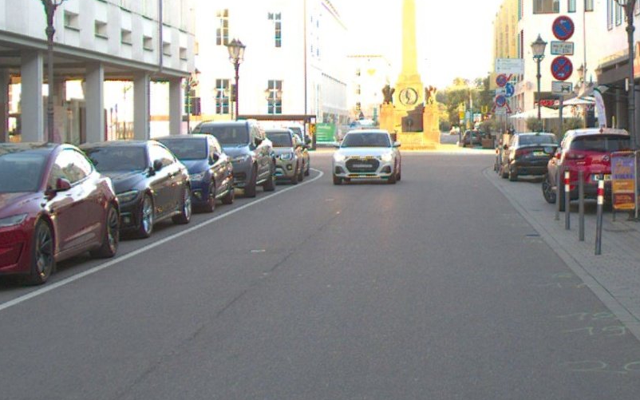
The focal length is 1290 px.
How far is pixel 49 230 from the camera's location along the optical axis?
1398 centimetres

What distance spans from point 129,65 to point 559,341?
36458 mm

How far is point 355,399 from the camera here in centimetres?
737

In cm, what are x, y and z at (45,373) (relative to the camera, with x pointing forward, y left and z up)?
(858, 173, -104)

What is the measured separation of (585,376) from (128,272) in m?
7.94

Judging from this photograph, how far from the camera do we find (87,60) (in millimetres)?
40526

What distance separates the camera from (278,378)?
8203 millimetres

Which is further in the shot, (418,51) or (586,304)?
(418,51)

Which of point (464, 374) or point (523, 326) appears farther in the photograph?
point (523, 326)

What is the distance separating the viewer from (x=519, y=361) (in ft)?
28.4

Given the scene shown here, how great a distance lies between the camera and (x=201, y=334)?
33.2 feet

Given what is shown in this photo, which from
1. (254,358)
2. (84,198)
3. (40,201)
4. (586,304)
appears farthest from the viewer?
(84,198)

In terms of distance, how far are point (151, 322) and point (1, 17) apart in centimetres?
2198

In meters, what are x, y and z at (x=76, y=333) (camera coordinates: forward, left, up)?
(10.37, 1.86, -0.98)

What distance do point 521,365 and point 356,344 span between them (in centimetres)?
140

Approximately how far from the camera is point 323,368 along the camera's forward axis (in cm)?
857

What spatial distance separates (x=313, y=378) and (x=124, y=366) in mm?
1323

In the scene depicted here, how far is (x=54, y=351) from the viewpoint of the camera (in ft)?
31.4

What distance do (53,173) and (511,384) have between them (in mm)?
8242

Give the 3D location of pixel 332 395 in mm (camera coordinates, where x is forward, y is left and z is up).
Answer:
(7616, -79, -1079)

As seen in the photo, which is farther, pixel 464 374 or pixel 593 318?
pixel 593 318

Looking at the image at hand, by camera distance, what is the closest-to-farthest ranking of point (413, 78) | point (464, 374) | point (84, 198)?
point (464, 374), point (84, 198), point (413, 78)

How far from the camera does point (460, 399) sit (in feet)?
23.9
